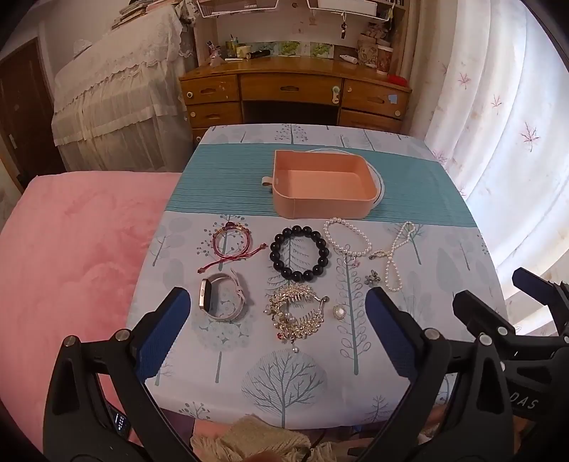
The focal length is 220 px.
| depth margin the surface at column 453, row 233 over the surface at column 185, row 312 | 23.6 cm. |
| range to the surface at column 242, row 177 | 43.4 cm. |
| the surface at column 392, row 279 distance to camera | 28.8 cm. |
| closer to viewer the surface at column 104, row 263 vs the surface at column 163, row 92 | The surface at column 104, row 263. |
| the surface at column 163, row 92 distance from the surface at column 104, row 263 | 99.2 cm. |
